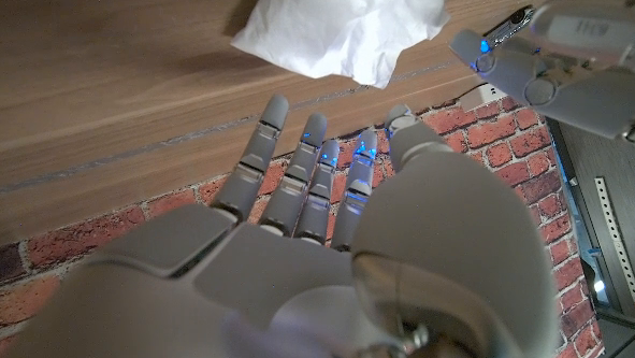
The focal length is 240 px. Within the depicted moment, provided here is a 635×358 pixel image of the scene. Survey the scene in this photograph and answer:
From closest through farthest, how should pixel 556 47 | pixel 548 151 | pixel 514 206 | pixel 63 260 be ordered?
pixel 514 206 → pixel 556 47 → pixel 63 260 → pixel 548 151

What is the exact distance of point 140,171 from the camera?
0.328 meters

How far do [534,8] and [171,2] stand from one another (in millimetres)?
370

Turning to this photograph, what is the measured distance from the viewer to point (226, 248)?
66mm

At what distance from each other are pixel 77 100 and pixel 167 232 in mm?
160

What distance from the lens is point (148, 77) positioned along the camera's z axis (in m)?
0.164

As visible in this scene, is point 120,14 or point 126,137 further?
point 126,137

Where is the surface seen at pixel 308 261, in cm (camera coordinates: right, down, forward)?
(-0.2, 2.2, 6.7)

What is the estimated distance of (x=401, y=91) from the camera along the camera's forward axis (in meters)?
0.410

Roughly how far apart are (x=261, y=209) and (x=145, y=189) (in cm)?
20.9

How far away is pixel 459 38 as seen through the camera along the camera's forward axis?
0.142 meters

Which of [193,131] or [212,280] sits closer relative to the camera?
[212,280]

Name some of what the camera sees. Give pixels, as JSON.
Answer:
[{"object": "tissue", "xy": [348, 24]}]

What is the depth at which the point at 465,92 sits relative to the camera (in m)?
0.639

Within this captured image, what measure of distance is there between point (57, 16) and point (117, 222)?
0.487 meters

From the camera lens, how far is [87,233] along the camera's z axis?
476 millimetres

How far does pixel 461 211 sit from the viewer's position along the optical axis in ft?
0.164

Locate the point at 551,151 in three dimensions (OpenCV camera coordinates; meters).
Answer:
(0.770, -0.084, 0.741)
